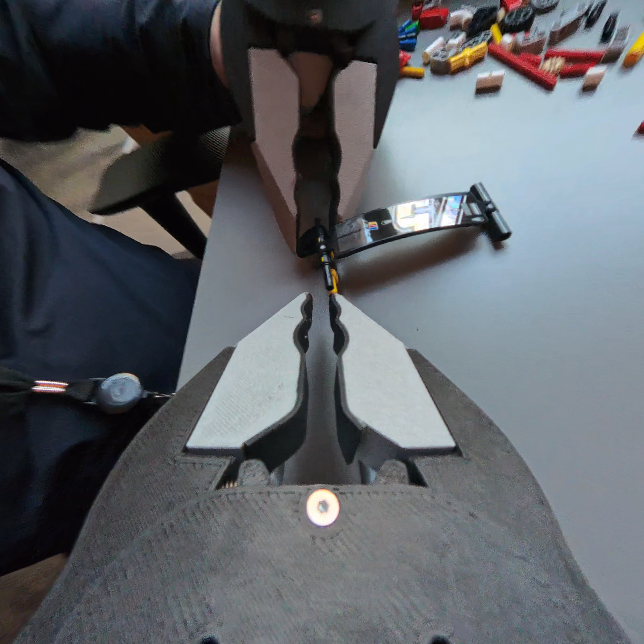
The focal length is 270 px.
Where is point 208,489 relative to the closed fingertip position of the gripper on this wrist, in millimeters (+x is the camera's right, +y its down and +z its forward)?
(-23, 49, -97)

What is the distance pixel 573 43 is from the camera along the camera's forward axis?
17.6cm

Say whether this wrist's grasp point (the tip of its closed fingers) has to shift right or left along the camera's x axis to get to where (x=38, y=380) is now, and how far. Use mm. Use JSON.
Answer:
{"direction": "left", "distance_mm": 200}

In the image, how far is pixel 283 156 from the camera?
15.0 cm

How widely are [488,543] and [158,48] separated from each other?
359 mm

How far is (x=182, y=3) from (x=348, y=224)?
22.9 cm

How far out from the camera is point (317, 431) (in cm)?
14.8

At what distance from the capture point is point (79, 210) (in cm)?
181.0

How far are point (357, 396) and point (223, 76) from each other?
276mm

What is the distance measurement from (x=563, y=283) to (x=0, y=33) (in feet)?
1.466

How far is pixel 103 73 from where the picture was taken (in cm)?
24.8

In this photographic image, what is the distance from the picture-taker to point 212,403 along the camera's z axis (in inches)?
2.94

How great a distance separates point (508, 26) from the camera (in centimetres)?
19.0

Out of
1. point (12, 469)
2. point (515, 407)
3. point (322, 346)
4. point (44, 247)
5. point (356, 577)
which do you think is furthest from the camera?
point (44, 247)

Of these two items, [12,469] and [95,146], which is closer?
[12,469]

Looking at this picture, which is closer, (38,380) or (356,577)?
(356,577)

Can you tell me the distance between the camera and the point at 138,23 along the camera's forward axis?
219 mm

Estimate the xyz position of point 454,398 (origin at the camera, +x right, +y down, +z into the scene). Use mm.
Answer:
(38, 22, 77)

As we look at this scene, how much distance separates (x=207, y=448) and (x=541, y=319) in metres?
0.152

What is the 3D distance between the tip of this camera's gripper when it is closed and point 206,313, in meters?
0.103

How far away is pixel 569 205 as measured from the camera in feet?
0.470

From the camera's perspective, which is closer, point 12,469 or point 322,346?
point 322,346

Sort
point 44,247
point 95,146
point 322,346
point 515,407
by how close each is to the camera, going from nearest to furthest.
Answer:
point 515,407 → point 322,346 → point 44,247 → point 95,146

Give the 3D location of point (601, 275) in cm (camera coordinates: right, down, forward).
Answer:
(13.2, -2.2, 12.8)

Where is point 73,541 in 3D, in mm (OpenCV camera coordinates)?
(-219, 194, 238)

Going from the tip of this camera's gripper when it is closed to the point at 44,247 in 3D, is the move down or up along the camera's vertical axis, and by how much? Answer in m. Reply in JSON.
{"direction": "up", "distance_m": 0.047}
